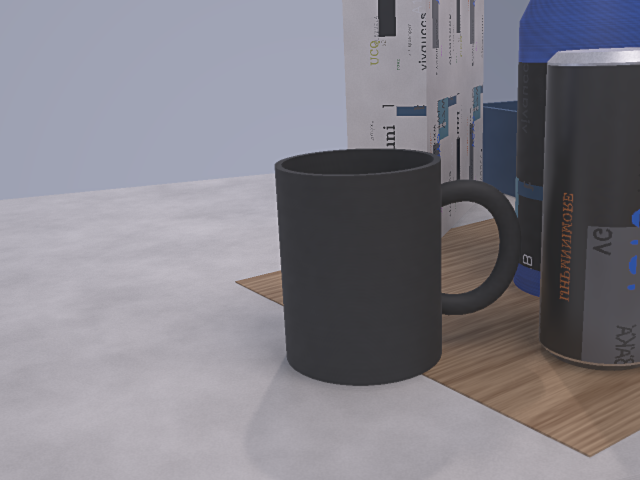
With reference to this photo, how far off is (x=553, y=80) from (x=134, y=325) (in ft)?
0.807

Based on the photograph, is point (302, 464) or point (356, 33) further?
point (356, 33)

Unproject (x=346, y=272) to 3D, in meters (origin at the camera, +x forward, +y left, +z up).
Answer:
(0.306, -0.011, -0.013)

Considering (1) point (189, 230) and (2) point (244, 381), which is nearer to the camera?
(2) point (244, 381)

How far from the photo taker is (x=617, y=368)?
1.047 feet

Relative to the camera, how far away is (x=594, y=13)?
364mm

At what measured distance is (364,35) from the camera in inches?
19.15

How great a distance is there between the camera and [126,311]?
426mm

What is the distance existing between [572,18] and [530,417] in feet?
0.655

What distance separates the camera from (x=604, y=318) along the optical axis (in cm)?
31.2

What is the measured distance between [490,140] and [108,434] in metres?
0.496

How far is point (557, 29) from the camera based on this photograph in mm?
373

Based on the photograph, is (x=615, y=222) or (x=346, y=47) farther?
(x=346, y=47)

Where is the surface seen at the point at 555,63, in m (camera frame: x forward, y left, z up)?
(0.304, -0.096, 0.072)

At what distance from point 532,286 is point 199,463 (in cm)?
22.6

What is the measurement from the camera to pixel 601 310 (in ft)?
1.023

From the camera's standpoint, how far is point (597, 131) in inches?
11.59

